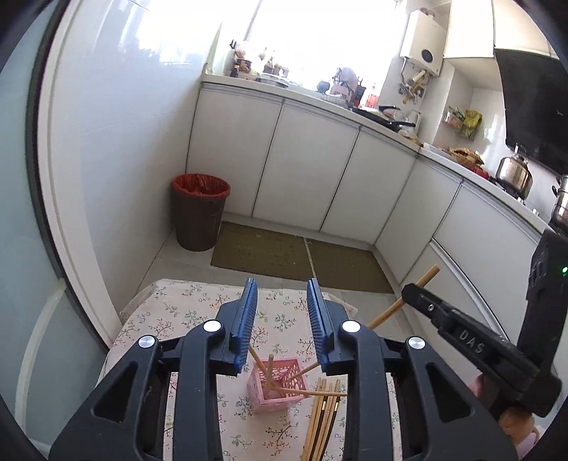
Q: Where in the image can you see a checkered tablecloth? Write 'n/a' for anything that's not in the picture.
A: n/a
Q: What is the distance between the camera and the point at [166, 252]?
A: About 89.0 cm.
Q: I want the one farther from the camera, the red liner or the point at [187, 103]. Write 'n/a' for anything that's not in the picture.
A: the red liner
